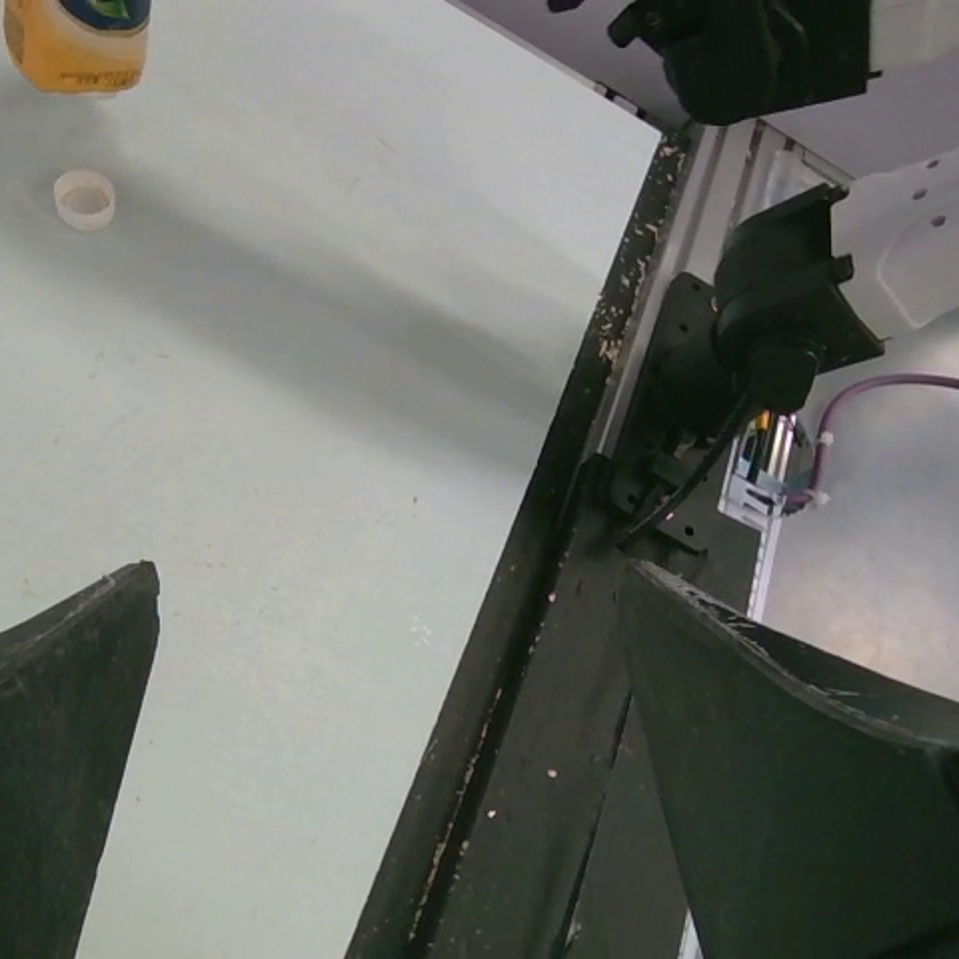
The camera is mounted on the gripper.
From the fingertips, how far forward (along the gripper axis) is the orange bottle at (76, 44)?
The orange bottle at (76, 44): 31.6 centimeters.
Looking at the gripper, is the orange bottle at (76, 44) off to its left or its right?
Left, I think.
